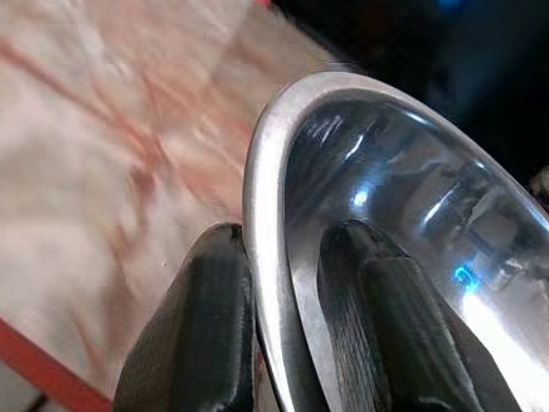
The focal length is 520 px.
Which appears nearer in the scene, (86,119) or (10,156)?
(10,156)

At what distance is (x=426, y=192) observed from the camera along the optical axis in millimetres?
192

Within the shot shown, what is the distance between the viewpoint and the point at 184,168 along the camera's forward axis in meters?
0.320

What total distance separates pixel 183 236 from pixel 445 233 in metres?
0.131

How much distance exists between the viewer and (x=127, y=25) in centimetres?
44.8

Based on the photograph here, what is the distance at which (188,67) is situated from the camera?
1.509ft

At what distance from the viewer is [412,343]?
0.064 m

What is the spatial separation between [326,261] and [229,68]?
466 millimetres

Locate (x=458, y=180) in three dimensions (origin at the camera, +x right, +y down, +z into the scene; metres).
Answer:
(0.069, -0.009, 0.194)

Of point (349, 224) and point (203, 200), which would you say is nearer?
point (349, 224)

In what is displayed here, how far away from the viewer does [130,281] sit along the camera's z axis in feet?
0.721

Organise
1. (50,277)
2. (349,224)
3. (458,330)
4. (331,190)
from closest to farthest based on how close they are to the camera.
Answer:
(458,330) → (349,224) → (331,190) → (50,277)

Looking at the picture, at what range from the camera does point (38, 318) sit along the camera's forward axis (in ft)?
0.589

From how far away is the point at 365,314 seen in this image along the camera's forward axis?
70 mm

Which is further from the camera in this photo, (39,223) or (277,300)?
(39,223)

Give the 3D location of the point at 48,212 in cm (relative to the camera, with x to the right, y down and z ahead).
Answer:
(-10.0, 0.3, 22.0)

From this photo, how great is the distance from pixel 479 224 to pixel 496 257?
0.050 ft

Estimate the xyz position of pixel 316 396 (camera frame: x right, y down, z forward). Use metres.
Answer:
(0.006, 0.027, 0.073)

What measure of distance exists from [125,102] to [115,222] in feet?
0.411

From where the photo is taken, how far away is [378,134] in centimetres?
16.5

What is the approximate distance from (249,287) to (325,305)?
23 millimetres

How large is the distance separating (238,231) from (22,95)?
235 millimetres

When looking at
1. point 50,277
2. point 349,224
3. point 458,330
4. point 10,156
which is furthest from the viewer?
point 10,156
